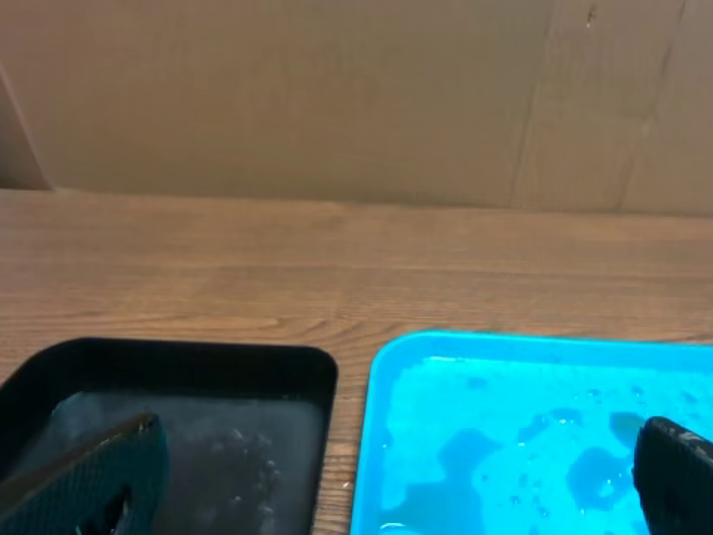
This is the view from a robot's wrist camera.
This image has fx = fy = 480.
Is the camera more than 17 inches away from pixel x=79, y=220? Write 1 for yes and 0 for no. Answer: 1
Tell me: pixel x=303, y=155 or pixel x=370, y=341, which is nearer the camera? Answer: It's pixel x=370, y=341.
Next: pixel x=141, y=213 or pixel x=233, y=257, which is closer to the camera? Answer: It's pixel x=233, y=257.
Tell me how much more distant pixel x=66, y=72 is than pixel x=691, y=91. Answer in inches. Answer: 3 inches farther.
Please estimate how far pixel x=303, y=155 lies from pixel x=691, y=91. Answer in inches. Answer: approx 18 inches
